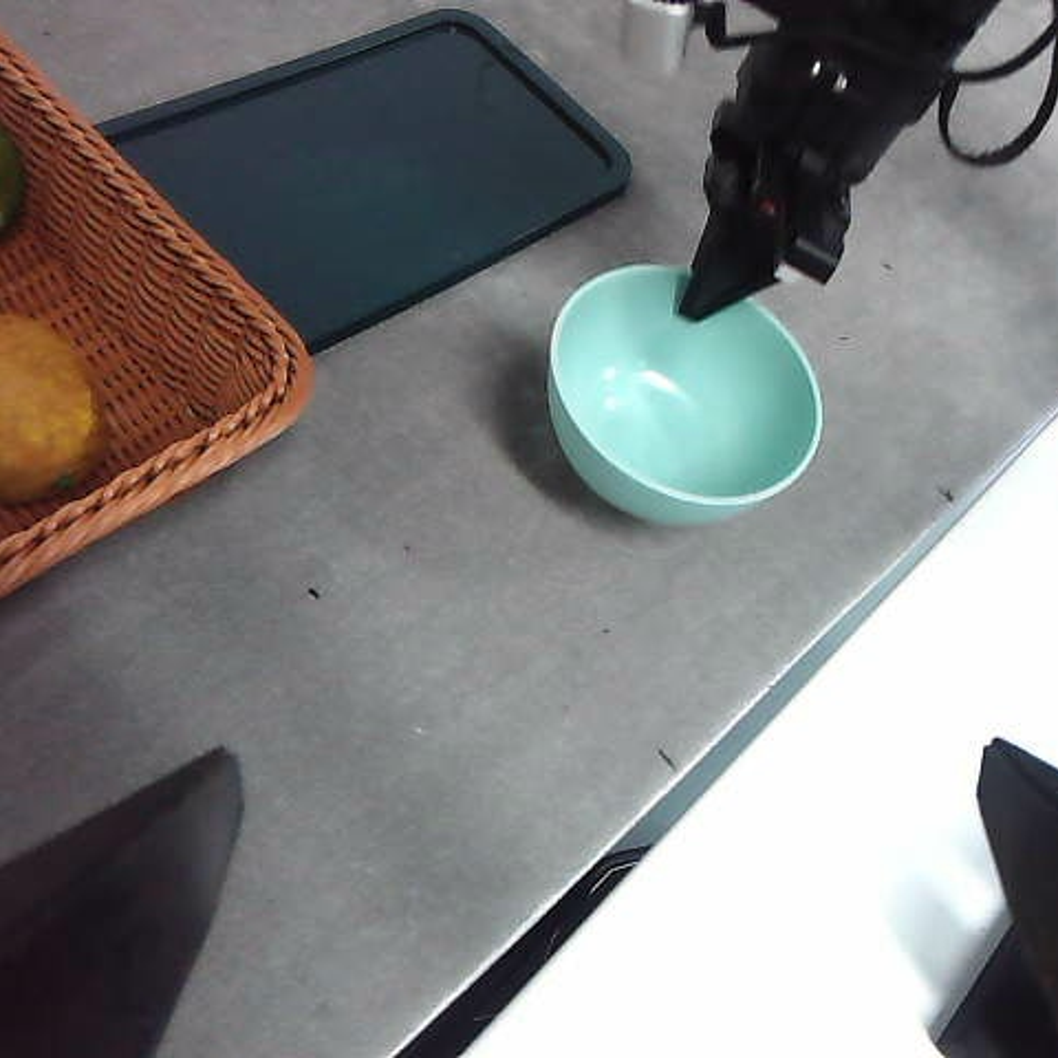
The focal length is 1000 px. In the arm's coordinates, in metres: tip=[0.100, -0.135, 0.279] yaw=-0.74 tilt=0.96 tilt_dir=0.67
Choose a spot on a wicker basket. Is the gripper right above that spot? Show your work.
Wicker basket: at (115, 289)
Where the gripper would land: (450, 1044)
Gap right in the picture ≈ -0.166 m
Gap up in the picture ≈ 0.279 m
Picture right, in the arm's axes = (cos(yaw), sin(yaw)) = (cos(-0.74), sin(-0.74)) = (0.738, -0.674)
Picture up, in the arm's axes = (-sin(yaw), cos(yaw)) = (0.674, 0.738)
Move = gap right · picture right + gap up · picture up = -0.166 · (0.738, -0.674) + 0.279 · (0.674, 0.738) = (0.066, 0.318) m
Goal = tip + move = (0.100, -0.135) + (0.066, 0.318) = (0.166, 0.183) m
Length of the move = √(0.066² + 0.318²) = 0.325 m
Lined up (within 0.02 m)? 0.325 ≥ 0.02, so no
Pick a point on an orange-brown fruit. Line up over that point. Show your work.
Orange-brown fruit: at (7, 406)
Where the gripper would land: (450, 1044)
Gap right in the picture ≈ -0.175 m
Gap up in the picture ≈ 0.190 m
Picture right, in the arm's axes = (cos(yaw), sin(yaw)) = (cos(-0.74), sin(-0.74)) = (0.738, -0.674)
Picture up, in the arm's axes = (-sin(yaw), cos(yaw)) = (0.674, 0.738)
Move = gap right · picture right + gap up · picture up = -0.175 · (0.738, -0.674) + 0.190 · (0.674, 0.738) = (-0.001, 0.258) m
Goal = tip + move = (0.100, -0.135) + (-0.001, 0.258) = (0.099, 0.123) m
Length of the move = √((-0.001)² + 0.258²) = 0.258 m
Lined up before moving (within 0.02 m)? 0.258 ≥ 0.02, so no
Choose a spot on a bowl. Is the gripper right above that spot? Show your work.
Bowl: at (684, 406)
Where the gripper would land: (450, 1044)
Gap right in the picture ≈ 0.086 m
Gap up in the picture ≈ 0.271 m
Picture right, in the arm's axes = (cos(yaw), sin(yaw)) = (cos(-0.74), sin(-0.74)) = (0.738, -0.674)
Picture up, in the arm's axes = (-sin(yaw), cos(yaw)) = (0.674, 0.738)
Move = gap right · picture right + gap up · picture up = 0.086 · (0.738, -0.674) + 0.271 · (0.674, 0.738) = (0.246, 0.142) m
Goal = tip + move = (0.100, -0.135) + (0.246, 0.142) = (0.346, 0.007) m
Length of the move = √(0.246² + 0.142²) = 0.284 m
Lined up (within 0.02 m)? 0.284 ≥ 0.02, so no
